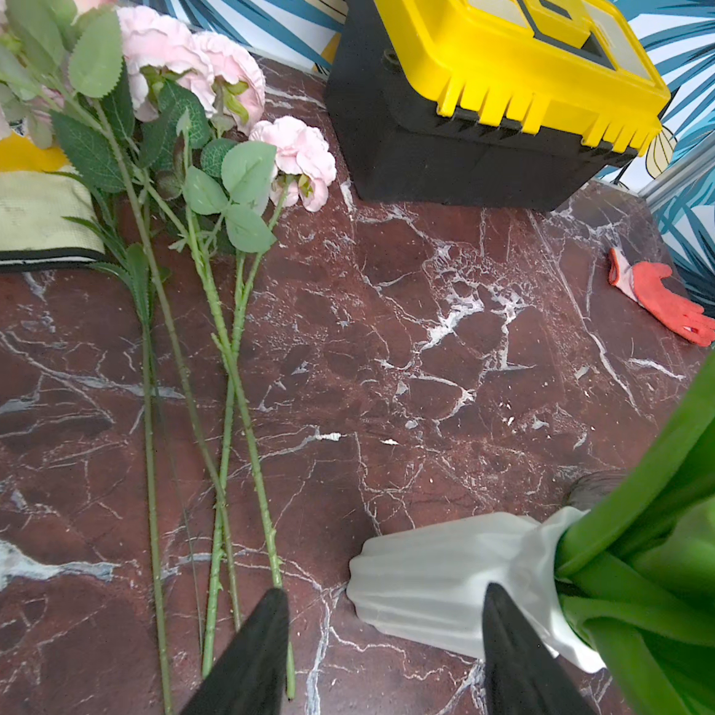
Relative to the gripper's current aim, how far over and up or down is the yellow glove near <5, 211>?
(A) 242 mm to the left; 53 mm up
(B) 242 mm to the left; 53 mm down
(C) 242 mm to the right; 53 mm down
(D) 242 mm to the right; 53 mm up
(A)
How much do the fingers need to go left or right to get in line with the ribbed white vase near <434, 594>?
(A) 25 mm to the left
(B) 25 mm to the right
(B)
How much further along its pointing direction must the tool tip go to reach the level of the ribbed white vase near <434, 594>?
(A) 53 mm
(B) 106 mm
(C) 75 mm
(C)
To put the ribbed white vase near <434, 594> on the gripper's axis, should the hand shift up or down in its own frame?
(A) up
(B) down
(B)
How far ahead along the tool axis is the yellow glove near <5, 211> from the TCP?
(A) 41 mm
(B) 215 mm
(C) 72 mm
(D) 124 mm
(B)
